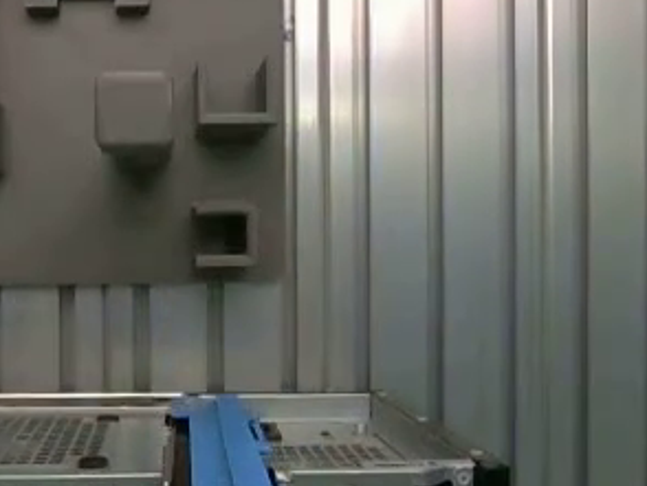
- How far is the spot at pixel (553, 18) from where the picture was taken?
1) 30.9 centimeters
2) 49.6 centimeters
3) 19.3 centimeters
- 2) 49.6 centimeters
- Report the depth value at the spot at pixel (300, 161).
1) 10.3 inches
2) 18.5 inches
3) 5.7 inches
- 2) 18.5 inches
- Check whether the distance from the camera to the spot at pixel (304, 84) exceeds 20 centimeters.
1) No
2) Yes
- 2) Yes
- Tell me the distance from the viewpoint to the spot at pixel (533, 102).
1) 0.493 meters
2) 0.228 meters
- 1) 0.493 meters
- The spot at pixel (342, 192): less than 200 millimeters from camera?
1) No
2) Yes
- 1) No
